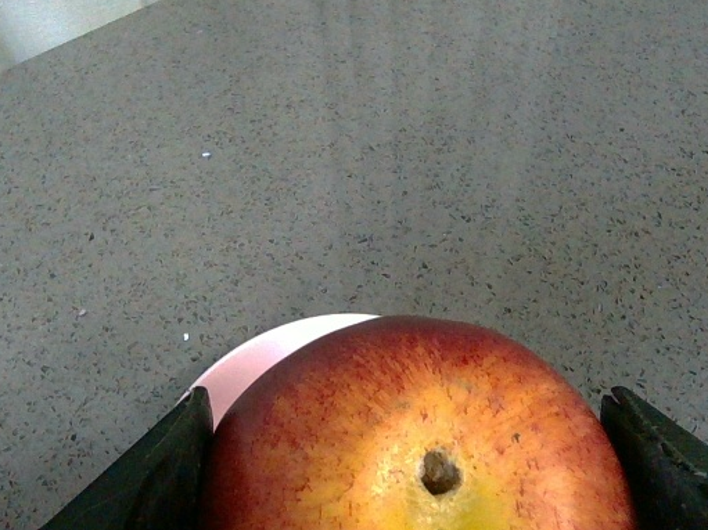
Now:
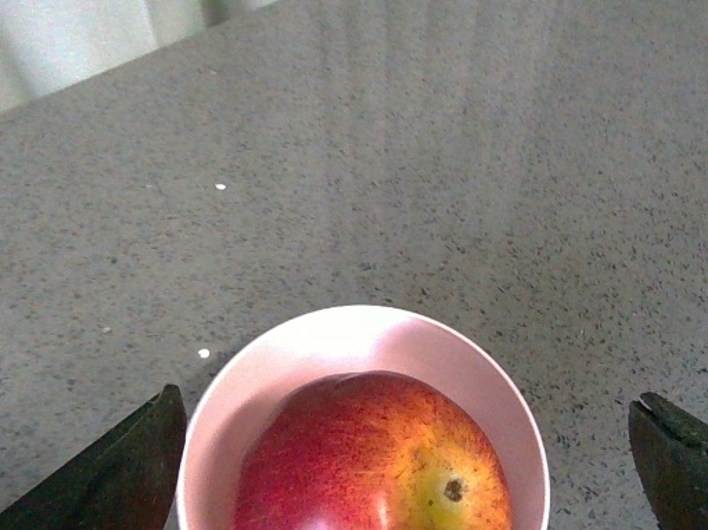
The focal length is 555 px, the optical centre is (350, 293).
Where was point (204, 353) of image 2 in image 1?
[186, 336]
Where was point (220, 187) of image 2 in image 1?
[206, 155]
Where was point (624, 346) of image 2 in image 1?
[647, 323]
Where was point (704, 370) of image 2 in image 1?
out of view
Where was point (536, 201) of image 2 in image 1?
[550, 162]
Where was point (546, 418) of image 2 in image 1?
hidden
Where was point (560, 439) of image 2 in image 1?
hidden
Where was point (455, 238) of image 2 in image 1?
[459, 206]
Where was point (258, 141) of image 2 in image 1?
[247, 104]
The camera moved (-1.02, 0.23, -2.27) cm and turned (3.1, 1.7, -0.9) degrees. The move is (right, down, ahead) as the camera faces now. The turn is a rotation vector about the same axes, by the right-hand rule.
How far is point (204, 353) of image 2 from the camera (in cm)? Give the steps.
In image 1: (186, 336)
Lens distortion: small
With the camera's turn undone = (186, 336) rotated by (-3.1, -1.7, 0.9) degrees = (166, 364)
Parallax in x = 166 − 204 = -38 px
Pixels from centre = 166 − 350 = -184 px
Depth = (focal length × move right − pixels from centre × move ahead) ÷ parallax = (555 × (-1.02) − (-184) × (-2.27)) ÷ (-38) = (-566.1 − 417.68) ÷ (-38) = -983.78 ÷ (-38) = 25.9 cm
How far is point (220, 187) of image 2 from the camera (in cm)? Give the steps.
In image 1: (206, 155)
Lens distortion: small
With the camera's turn undone = (206, 155) rotated by (-3.1, -1.7, 0.9) degrees = (192, 183)
Parallax in x = 192 − 220 = -28 px
Pixels from centre = 192 − 350 = -158 px
Depth = (focal length × move right − pixels from centre × move ahead) ÷ parallax = (555 × (-1.02) − (-158) × (-2.27)) ÷ (-28) = (-566.1 − 358.66) ÷ (-28) = -924.76 ÷ (-28) = 33.0 cm
